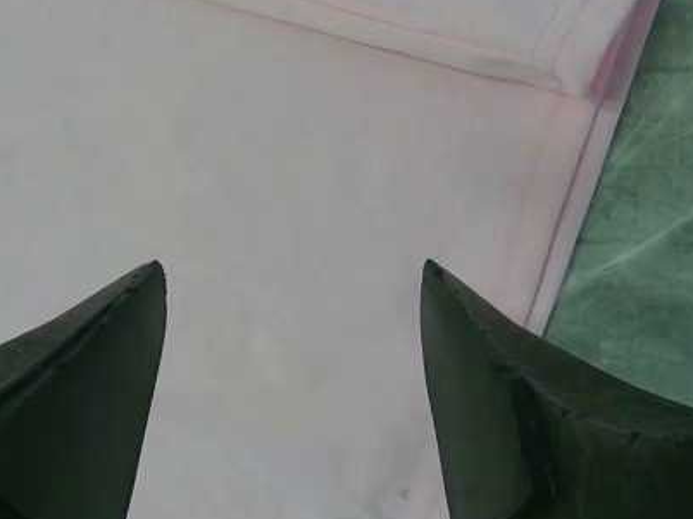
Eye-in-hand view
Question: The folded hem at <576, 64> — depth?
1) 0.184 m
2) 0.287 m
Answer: 1

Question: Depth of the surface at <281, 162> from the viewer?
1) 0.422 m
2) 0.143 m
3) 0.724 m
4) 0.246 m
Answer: 4

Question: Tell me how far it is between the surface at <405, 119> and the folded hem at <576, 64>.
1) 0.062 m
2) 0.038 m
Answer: 1

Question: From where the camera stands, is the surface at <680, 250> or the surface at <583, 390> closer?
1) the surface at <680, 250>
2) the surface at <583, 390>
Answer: 2

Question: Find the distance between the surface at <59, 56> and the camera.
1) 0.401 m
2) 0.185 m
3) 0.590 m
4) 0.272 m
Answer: 4

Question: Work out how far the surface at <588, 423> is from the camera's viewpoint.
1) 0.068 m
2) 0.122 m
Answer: 1

